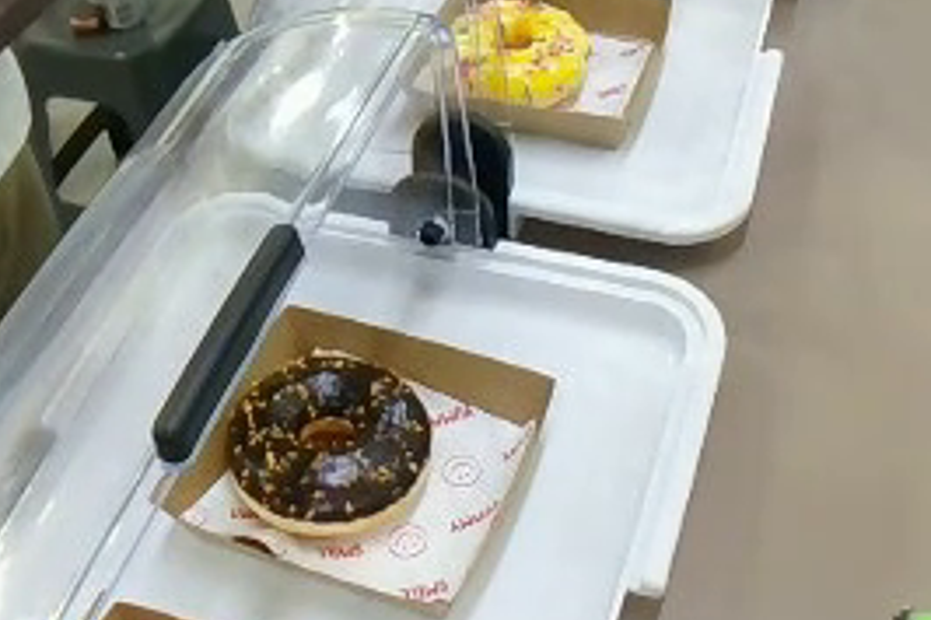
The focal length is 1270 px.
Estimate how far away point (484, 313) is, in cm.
63.7
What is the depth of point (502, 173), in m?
0.640
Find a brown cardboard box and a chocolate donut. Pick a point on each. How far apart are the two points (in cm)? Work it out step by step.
Brown cardboard box: at (484, 383), depth ~ 59.4 cm
Chocolate donut: at (330, 439), depth ~ 56.2 cm
Difference in the image plane ~ 7.4 cm
Depth difference = 59.4 - 56.2 = 3.2 cm
Straight-line distance = sqrt(difference in the image plane**2 + depth difference**2) = sqrt(7.4**2 + 3.2**2) = 8.1 cm
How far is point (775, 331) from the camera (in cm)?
63.5
